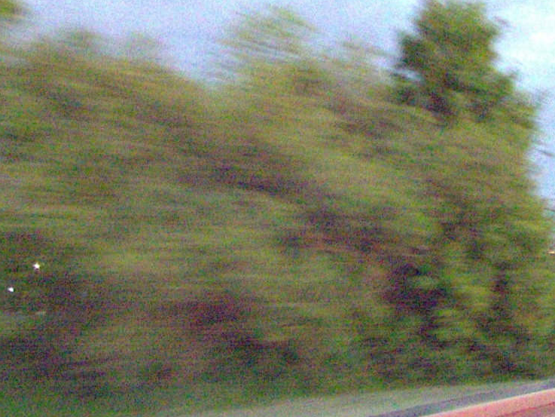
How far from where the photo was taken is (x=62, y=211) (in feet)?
36.0

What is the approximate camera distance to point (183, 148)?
47.2 feet

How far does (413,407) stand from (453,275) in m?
4.45

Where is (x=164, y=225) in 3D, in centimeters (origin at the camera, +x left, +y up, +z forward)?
(186, -27, 1215)

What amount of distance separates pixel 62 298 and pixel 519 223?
9.77 meters

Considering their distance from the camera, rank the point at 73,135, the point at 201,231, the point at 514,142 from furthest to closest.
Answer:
the point at 514,142, the point at 73,135, the point at 201,231

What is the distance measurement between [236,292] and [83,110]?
409cm

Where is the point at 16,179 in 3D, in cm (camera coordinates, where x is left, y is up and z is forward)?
(385, 42, 1086)

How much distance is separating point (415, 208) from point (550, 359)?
20.5 feet

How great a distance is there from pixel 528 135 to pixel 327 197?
4.95m

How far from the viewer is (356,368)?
15557 mm

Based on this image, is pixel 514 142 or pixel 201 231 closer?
pixel 201 231

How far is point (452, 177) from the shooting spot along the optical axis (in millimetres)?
14716

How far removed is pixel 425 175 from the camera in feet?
47.4

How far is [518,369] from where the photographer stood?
19.0 meters

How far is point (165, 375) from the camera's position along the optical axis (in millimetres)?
14305

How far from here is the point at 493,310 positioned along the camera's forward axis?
16.5 metres

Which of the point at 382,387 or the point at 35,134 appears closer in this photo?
the point at 35,134

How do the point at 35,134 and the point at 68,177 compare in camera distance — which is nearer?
the point at 68,177

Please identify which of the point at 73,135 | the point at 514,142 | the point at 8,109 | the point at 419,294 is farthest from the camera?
the point at 419,294

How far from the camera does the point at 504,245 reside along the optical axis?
1620 cm

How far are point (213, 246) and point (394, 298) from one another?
7345 mm

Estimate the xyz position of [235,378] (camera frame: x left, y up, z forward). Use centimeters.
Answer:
(86, -327, 1472)
